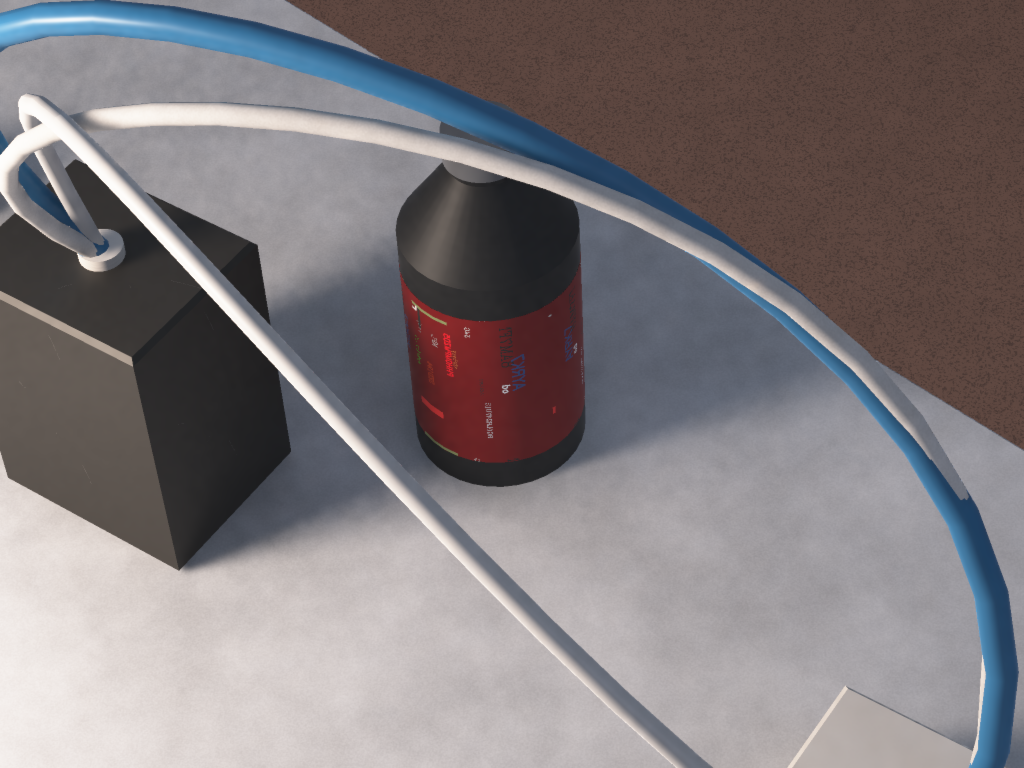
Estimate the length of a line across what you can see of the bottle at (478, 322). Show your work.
True span ≈ 6.8 cm
Endpoints: (405, 325), (582, 319)
Apparent span = sqrt((582 - 405)^2 + (325 - 319)^2) = 177 px
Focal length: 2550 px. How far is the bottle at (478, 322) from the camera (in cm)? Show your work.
Depth = focal length * true span / apparent span = 2550 * 6.8 / 177 = 98.0 cm
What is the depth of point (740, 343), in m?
1.060
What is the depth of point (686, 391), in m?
1.044
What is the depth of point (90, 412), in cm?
94.5
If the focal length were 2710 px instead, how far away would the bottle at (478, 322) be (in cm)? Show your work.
Depth = focal length * true span / apparent span = 2710 * 6.8 / 177 = 104.1 cm
